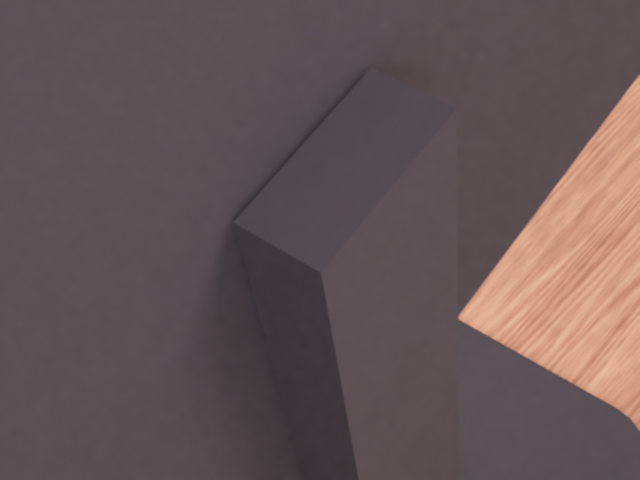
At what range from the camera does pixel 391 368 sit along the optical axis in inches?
13.35

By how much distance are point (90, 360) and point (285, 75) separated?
0.247 feet

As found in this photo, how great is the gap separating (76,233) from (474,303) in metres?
0.372

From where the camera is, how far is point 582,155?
0.623 metres

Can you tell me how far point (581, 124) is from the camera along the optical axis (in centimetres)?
48.4

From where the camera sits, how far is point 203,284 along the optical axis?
281 millimetres

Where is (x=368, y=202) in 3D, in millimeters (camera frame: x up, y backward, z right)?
(9, -275, 11)

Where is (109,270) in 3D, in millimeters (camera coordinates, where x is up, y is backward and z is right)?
(-6, -245, -43)

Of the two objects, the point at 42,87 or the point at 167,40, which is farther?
the point at 167,40

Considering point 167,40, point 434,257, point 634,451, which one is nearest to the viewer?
point 167,40

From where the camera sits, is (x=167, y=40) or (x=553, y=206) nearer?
(x=167, y=40)

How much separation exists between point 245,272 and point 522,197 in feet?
0.637

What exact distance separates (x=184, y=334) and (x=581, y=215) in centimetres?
35.8

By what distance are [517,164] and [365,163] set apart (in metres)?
0.169

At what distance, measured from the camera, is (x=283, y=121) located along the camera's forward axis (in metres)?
0.277

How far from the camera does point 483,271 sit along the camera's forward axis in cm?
46.6

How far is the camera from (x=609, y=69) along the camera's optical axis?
0.481 metres

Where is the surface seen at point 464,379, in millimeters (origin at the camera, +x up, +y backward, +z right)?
(-63, -547, 66)

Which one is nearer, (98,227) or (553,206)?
(98,227)

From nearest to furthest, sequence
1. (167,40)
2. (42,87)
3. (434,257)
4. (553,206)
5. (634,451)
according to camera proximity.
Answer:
(42,87)
(167,40)
(434,257)
(634,451)
(553,206)

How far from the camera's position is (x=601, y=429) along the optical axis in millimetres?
527

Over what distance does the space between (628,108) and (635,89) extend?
14 millimetres

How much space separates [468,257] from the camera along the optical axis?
1.449 ft
